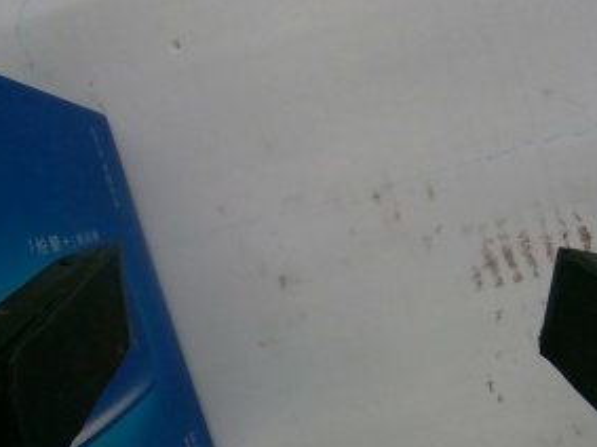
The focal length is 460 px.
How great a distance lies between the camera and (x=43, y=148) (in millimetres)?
198

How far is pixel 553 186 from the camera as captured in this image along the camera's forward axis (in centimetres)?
27.0

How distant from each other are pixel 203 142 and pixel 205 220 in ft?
0.155

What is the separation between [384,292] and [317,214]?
0.063 m

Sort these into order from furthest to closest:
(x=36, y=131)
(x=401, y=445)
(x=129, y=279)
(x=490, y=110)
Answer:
(x=401, y=445)
(x=490, y=110)
(x=129, y=279)
(x=36, y=131)

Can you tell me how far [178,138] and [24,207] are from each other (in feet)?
0.389

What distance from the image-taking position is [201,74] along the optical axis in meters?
0.273

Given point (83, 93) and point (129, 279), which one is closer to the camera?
point (129, 279)

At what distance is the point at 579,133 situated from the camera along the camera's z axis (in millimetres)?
267

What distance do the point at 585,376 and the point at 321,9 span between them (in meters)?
0.241

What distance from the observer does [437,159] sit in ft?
0.892

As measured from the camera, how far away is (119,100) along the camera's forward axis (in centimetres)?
27.7

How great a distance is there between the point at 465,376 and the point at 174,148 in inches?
8.93

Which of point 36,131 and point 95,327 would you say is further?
point 36,131

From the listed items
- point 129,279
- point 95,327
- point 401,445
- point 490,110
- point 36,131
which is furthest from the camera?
point 401,445

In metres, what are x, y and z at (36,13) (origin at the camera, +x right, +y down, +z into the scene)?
(-0.159, -0.127, 0.274)

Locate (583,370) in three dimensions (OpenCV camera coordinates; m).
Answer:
(0.054, 0.028, 0.087)

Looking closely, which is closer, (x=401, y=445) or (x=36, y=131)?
(x=36, y=131)

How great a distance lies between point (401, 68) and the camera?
26.8cm

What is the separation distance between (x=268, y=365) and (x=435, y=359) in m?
0.103

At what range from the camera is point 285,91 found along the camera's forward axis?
0.272 meters

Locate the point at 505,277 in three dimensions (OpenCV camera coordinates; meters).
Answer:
(0.124, 0.032, 0.276)

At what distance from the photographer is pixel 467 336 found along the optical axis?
280mm
